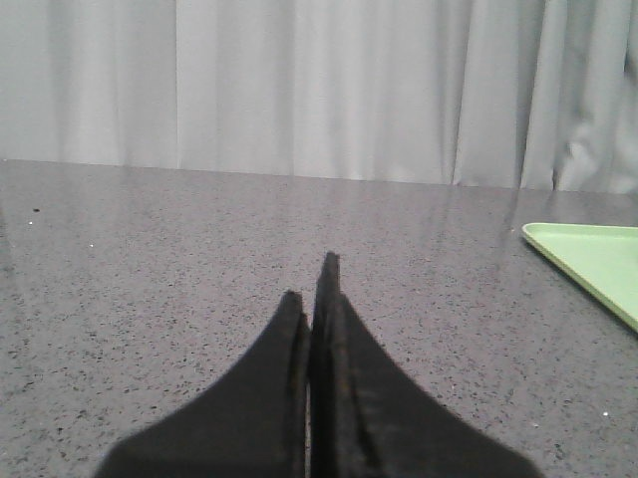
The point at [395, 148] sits 76.6cm from the camera.
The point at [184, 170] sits 76.2cm from the camera.
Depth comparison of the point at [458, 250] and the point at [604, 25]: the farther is the point at [604, 25].
